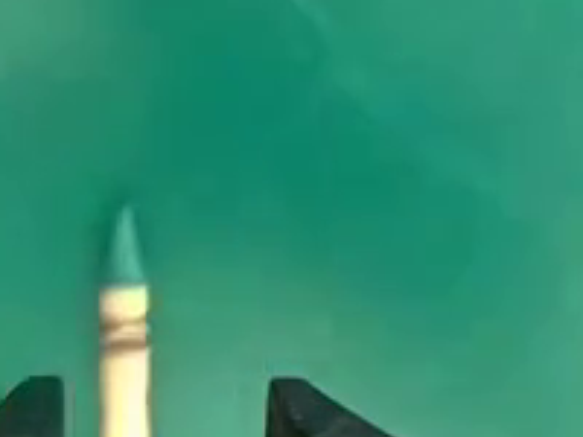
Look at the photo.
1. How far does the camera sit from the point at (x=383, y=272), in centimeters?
16.9 centimeters
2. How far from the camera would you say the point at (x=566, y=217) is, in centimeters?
17.0 centimeters
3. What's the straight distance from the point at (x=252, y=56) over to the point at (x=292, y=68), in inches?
0.3 inches
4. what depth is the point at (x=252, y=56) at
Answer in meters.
0.162 meters
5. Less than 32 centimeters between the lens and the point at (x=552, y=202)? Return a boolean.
true
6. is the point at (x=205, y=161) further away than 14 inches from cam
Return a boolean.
false
